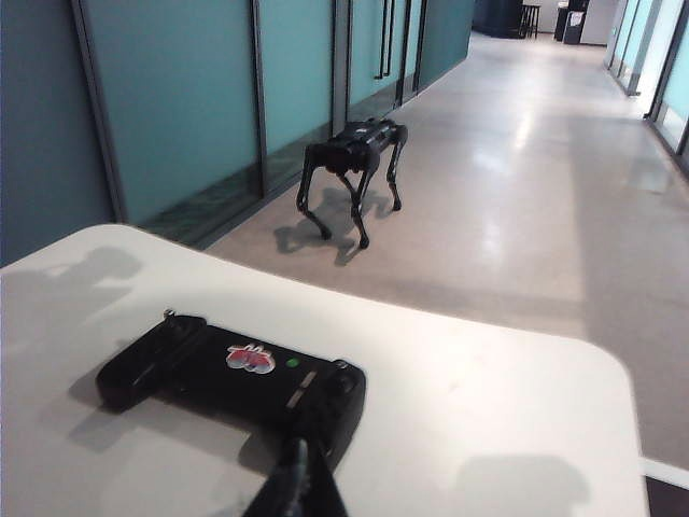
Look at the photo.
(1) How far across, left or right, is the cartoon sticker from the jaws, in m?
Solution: Left 0.089 m
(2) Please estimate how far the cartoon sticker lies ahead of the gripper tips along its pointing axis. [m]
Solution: Approximately 0.273 m
